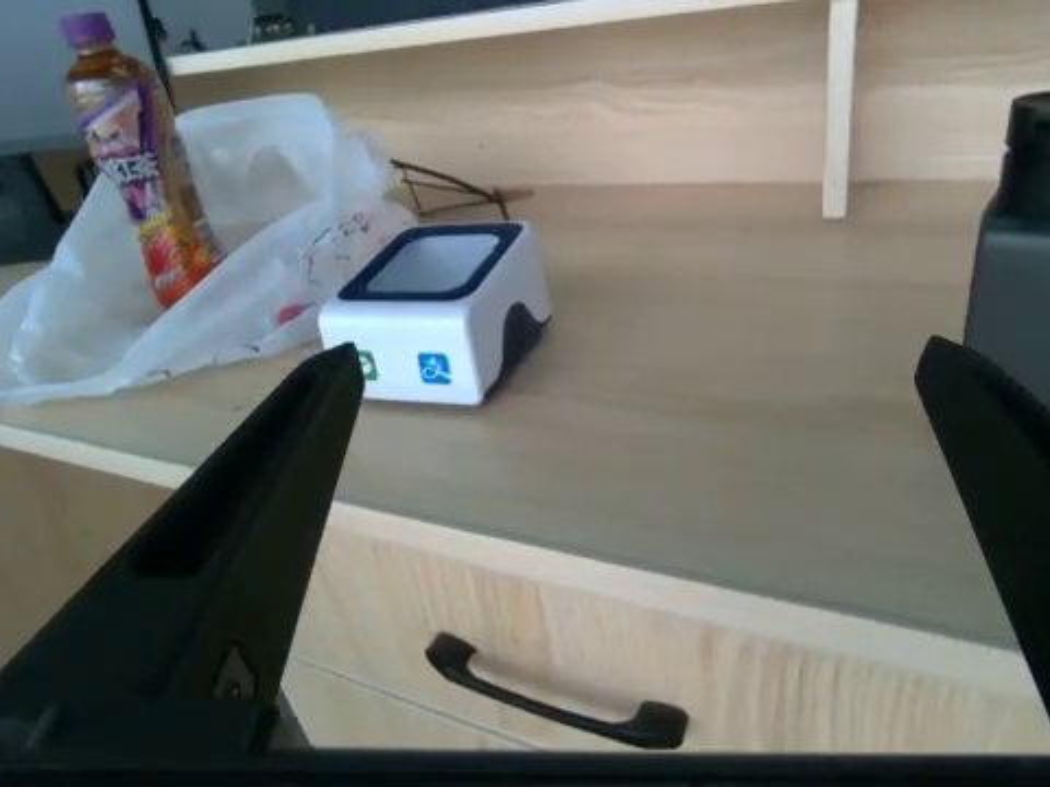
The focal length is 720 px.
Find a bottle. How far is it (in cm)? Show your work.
Pixel: (117, 88)
Opposite edges: (99, 169), (178, 137)
Span in the image = sqrt((178 - 99)^2 + (169 - 137)^2) = 85 px
Physical span: about 6.2 cm
Distance from the camera = focal length * physical span / span in the image = 720 * 6.2 / 85 = 52.5 cm
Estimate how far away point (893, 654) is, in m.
0.24
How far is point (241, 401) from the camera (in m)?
0.45
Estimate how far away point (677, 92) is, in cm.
67.5
